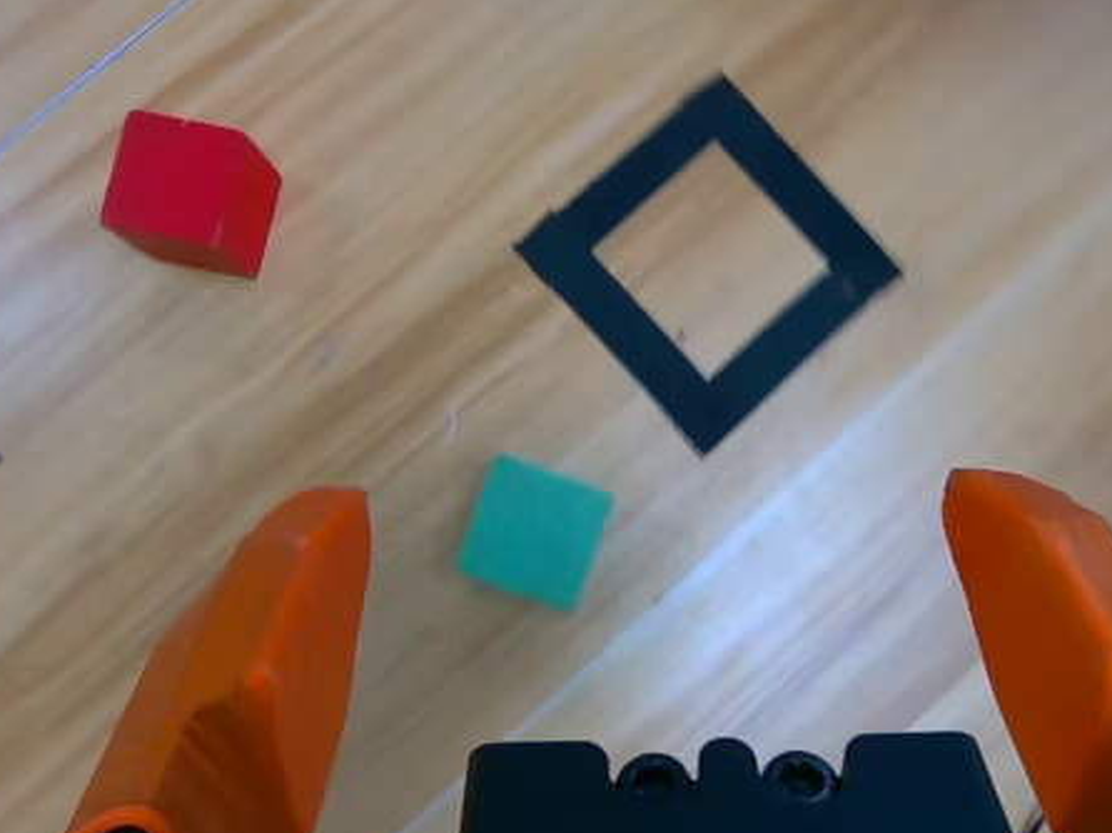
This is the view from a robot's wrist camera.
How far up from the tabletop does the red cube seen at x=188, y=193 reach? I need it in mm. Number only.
41

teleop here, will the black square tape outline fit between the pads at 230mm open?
Yes

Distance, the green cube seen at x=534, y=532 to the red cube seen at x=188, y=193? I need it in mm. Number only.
157

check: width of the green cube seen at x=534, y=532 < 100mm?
Yes

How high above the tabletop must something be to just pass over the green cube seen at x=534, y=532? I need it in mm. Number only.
41

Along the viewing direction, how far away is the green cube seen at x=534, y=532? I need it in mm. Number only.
307

